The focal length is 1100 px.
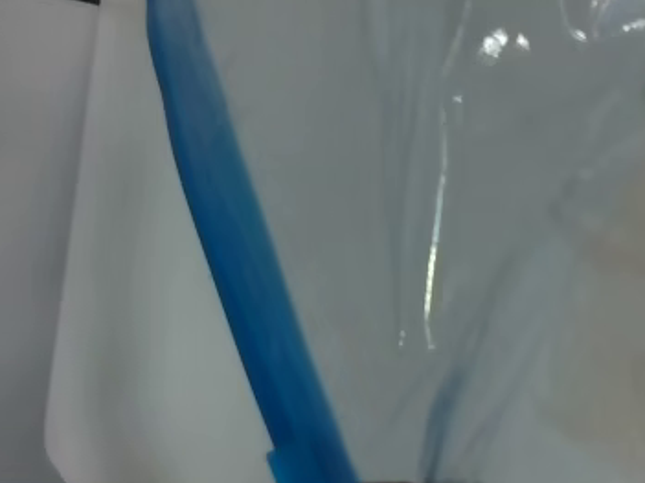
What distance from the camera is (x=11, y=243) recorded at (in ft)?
2.621

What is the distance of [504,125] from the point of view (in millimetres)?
334

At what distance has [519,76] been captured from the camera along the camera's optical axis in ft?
1.091

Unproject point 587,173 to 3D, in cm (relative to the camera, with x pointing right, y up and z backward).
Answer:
(7.2, 1.9, -30.0)

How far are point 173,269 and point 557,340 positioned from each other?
345mm

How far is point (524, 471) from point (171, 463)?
0.319 metres

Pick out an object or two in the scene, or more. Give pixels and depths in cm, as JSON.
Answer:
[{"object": "bag", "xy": [587, 254], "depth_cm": 29.6}]

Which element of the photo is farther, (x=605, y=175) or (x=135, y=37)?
(x=135, y=37)

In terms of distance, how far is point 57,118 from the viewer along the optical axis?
800mm

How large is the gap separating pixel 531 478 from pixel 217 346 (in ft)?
0.891

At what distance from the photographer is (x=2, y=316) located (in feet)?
2.639

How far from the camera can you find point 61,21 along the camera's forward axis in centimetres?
78.9

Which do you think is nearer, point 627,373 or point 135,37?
point 627,373

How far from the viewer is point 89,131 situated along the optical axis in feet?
2.582

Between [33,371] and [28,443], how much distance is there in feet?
0.175

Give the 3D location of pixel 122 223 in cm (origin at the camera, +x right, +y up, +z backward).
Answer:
(-12.5, 1.1, -70.2)

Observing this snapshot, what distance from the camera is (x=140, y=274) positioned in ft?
2.168
